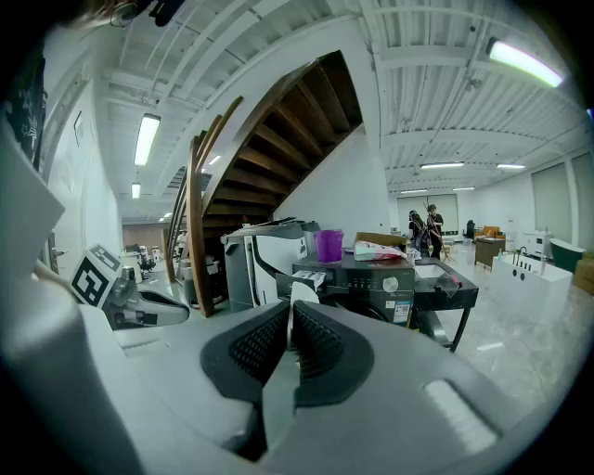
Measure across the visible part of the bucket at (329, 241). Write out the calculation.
Real size ≈ 13.4 cm
Opposite edges: (316, 246), (341, 246)
Size in the image = 341 - 316 = 25 px
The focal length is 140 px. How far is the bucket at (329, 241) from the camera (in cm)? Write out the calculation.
Depth = focal length × real size / size in the image = 140 × 13.4 / 25 = 75.0 cm
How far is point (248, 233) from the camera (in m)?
1.051
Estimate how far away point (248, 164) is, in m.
1.394
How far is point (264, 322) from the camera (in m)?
0.074
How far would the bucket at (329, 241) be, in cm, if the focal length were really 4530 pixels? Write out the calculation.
Depth = focal length × real size / size in the image = 4530 × 13.4 / 25 = 2428.1 cm
